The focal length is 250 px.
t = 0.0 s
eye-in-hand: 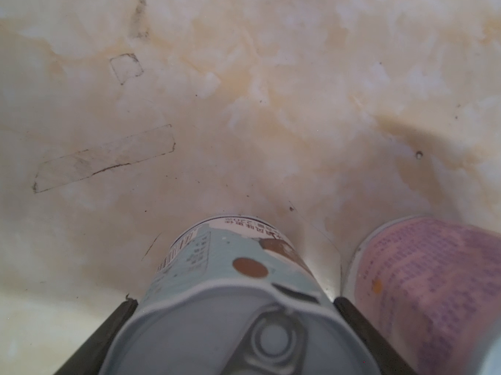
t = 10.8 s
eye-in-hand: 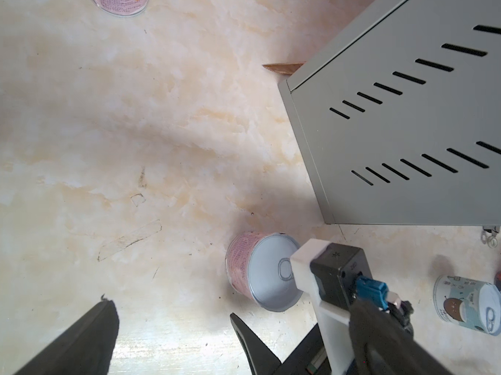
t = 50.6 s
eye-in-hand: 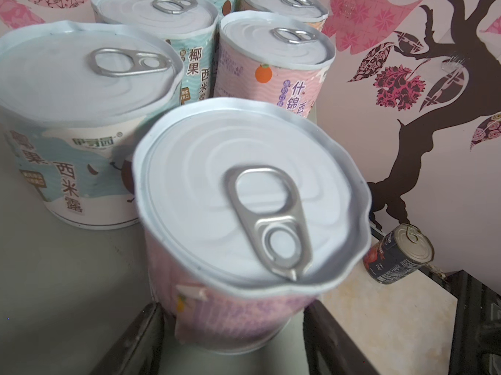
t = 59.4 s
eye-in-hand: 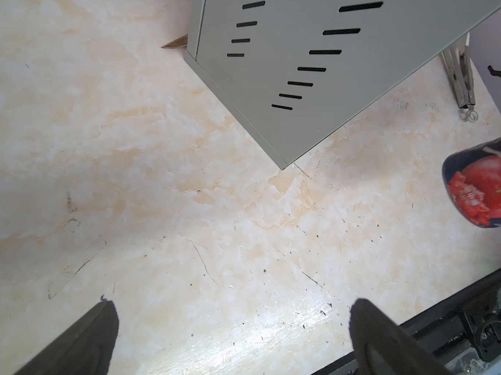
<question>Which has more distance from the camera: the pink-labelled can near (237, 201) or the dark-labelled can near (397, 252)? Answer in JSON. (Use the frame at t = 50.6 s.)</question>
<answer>{"answer": "dark-labelled can"}</answer>
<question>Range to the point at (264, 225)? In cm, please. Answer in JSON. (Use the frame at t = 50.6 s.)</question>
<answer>{"answer_cm": 7.1}</answer>
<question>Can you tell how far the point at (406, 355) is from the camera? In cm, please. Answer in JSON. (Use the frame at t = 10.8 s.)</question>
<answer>{"answer_cm": 7.0}</answer>
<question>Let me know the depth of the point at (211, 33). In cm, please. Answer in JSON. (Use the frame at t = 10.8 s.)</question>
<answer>{"answer_cm": 33.0}</answer>
